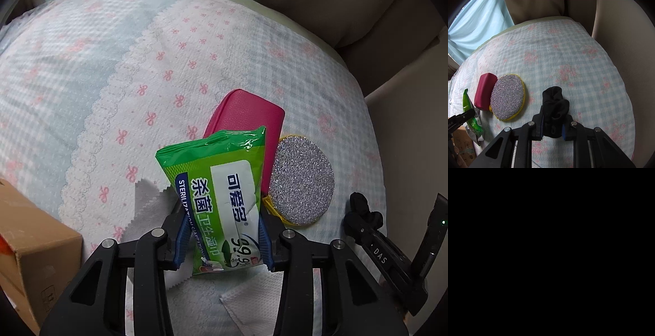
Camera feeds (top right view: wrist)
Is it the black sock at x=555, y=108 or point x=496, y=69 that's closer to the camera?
black sock at x=555, y=108

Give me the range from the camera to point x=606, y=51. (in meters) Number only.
0.350

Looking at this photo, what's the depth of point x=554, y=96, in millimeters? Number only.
122

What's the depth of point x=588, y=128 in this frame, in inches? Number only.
2.8

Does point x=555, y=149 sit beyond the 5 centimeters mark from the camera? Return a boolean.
true

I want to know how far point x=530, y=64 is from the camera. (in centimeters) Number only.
19.5

